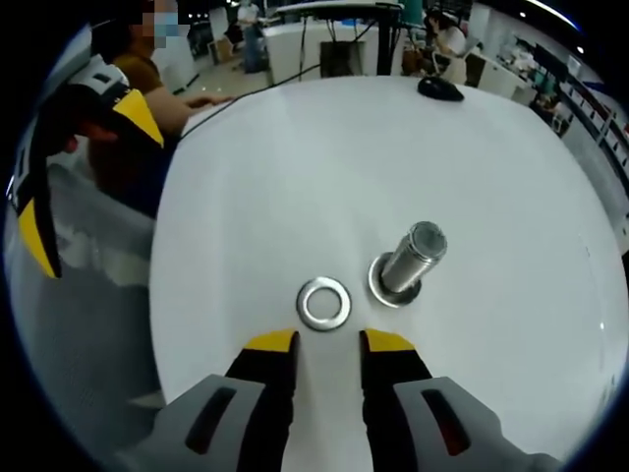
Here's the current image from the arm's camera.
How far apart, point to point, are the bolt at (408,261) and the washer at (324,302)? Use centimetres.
6.9 cm
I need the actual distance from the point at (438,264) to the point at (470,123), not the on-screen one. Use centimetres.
28.1 cm
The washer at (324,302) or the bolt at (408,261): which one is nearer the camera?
The bolt
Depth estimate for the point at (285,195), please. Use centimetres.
17.7 cm
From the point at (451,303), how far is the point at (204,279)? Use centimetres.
18.8 cm
